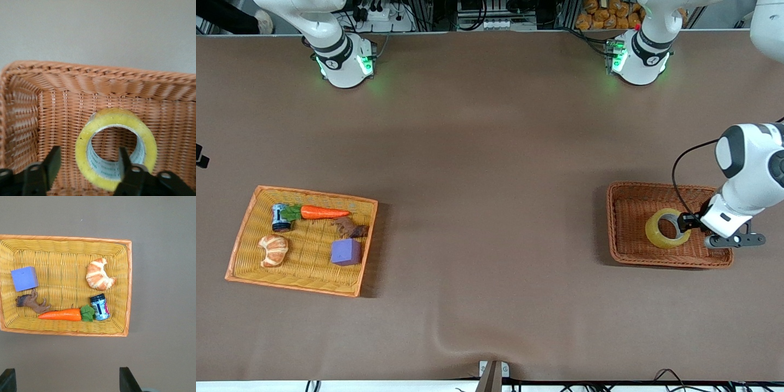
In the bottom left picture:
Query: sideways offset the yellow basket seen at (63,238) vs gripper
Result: left by 33 millimetres
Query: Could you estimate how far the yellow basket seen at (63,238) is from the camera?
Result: roughly 491 millimetres
